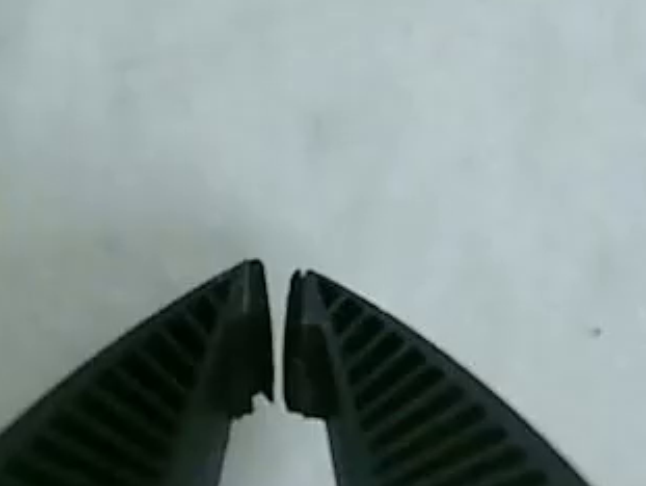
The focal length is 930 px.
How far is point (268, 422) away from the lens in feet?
0.425

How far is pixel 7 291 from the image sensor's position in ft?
0.416

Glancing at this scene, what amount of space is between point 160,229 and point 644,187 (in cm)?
6.7

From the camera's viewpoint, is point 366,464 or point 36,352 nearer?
point 366,464

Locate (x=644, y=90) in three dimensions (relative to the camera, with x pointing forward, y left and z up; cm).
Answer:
(12.8, -4.5, 2.1)

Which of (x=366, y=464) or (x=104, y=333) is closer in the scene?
(x=366, y=464)

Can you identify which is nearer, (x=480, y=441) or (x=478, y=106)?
(x=480, y=441)

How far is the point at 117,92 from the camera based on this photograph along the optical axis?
0.126m

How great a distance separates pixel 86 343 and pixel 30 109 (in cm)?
3.2

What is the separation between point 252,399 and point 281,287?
0.015 meters

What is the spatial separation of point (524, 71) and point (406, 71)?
1.6cm

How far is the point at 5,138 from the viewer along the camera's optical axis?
126mm

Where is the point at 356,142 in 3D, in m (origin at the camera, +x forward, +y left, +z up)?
(0.128, -0.005, 0.014)

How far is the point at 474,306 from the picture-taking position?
0.424 ft

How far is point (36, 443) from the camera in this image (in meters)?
0.093

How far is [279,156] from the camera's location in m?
0.127

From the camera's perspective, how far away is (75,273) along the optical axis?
4.98 inches

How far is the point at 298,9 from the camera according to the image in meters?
0.127

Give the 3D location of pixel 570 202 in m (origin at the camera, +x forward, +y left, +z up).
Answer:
(0.130, -0.035, 0.006)

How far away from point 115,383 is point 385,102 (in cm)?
5.3

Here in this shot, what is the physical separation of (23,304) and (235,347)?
3.2 centimetres
